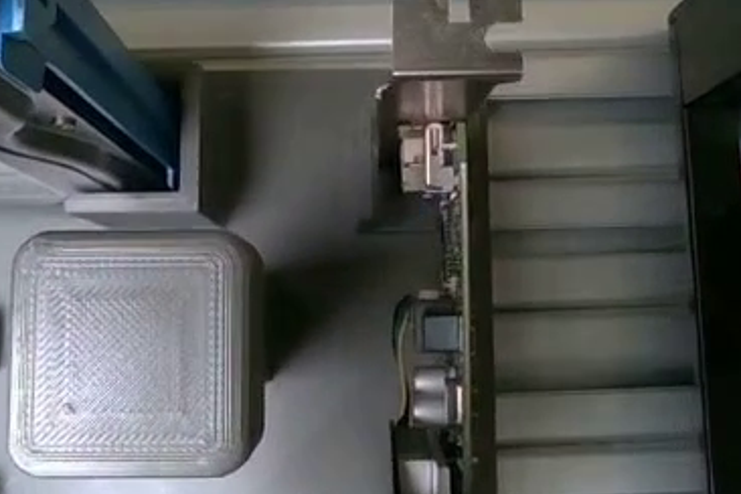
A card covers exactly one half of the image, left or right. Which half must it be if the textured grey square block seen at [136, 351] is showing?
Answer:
right
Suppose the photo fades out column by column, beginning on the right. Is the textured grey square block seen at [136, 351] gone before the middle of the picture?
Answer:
no
